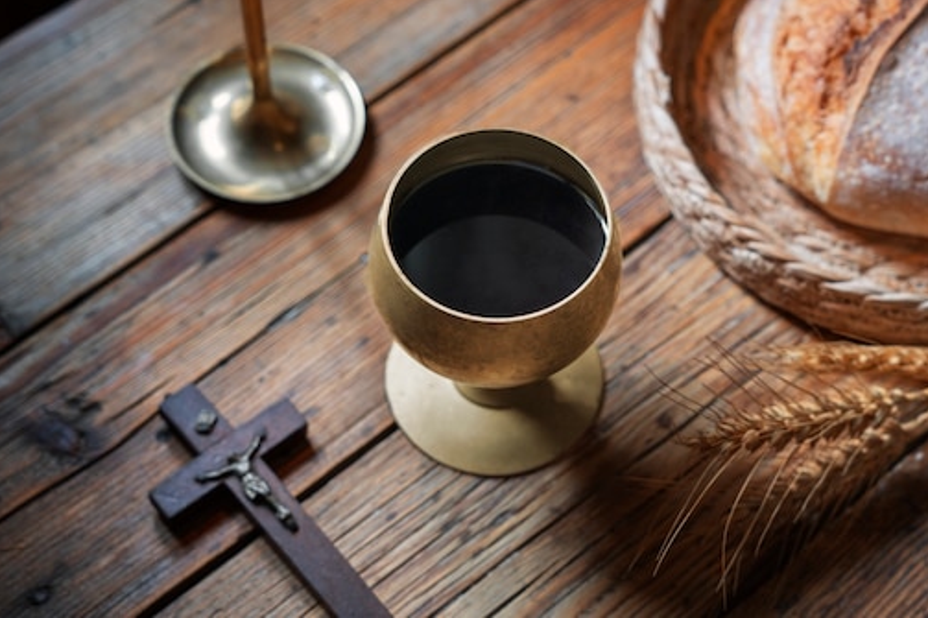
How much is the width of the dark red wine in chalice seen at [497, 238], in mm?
75
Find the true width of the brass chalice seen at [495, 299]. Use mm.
83
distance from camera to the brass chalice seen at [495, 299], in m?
0.72
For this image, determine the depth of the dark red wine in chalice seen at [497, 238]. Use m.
0.73
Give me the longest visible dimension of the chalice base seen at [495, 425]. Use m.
0.08
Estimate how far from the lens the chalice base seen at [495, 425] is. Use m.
0.78
